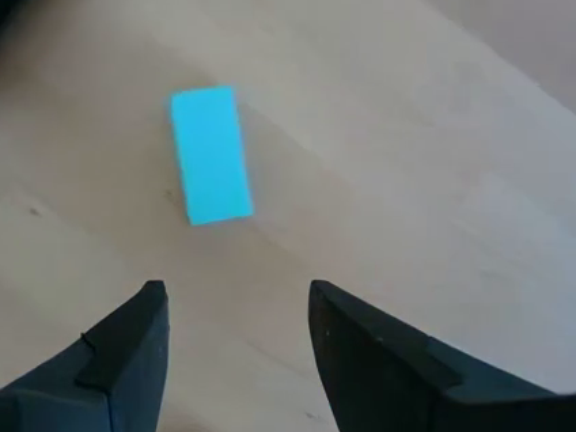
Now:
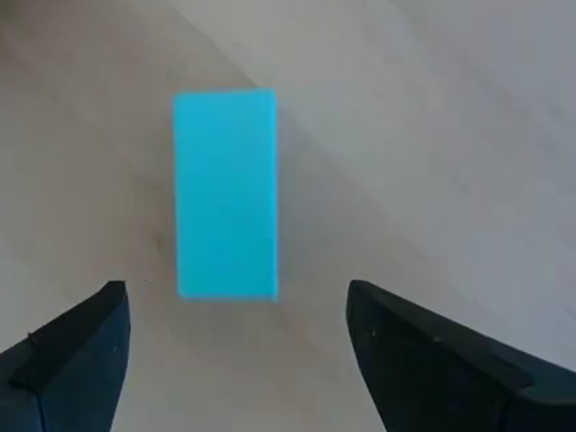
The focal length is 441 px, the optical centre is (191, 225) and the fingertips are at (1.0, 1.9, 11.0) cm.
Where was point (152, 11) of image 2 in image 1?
[138, 40]
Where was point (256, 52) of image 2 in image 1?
[210, 60]
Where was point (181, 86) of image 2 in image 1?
[166, 90]
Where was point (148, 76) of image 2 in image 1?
[142, 86]
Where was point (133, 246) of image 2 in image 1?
[149, 201]
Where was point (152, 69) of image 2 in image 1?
[144, 81]
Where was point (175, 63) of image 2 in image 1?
[159, 74]
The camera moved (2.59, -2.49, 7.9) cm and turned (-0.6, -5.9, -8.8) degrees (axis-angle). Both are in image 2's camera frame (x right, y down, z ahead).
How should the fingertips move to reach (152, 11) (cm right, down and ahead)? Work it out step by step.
Match in image 1: (138, 40)
Lens distortion: small
Without the rotation = (138, 40) rotated by (0.6, 5.9, 8.8) degrees = (213, 33)
Shift in x = 213 − 152 = 61 px
Pixels from centre = 213 − 191 = 22 px
Depth = (focal length × move right − pixels from centre × move ahead) / shift = (441 × 2.59 − 22 × 7.9) / 61 = (1142.19 − 173.8) / 61 = 968.39 / 61 = 15.9 cm
Right of the camera = (x − centre x) × depth / focal length = (152 − 191) × 15.9 / 441 = -1.4 cm
Down from the camera = (y − centre y) × depth / focal length = (11 − 225) × 15.9 / 441 = -7.7 cm
Offset = (right, down, depth) − fingertips = (-1.4, -7.7, 15.9) − (1.0, 1.9, 11.0) = (-2.4, -9.6, 4.9) cm
Is that point where the fingertips would close? no
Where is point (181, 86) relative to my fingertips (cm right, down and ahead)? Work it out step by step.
Match in image 1: (166, 90)
Lens distortion: small
Without the rotation = (166, 90) rotated by (0.6, 5.9, 8.8) degrees = (233, 86)
Shift in x = 233 − 181 = 52 px
Pixels from centre = 233 − 191 = 42 px
Depth = (focal length × move right − pixels from centre × move ahead) / shift = (441 × 2.59 − 42 × 7.9) / 52 = (1142.19 − 331.8) / 52 = 810.39 / 52 = 15.6 cm
Right of the camera = (x − centre x) × depth / focal length = (181 − 191) × 15.6 / 441 = -0.4 cm
Down from the camera = (y − centre y) × depth / focal length = (86 − 225) × 15.6 / 441 = -4.9 cm
Offset = (right, down, depth) − fingertips = (-0.4, -4.9, 15.6) − (1.0, 1.9, 11.0) = (-1.4, -6.8, 4.6) cm
Is that point where the fingertips would close? no
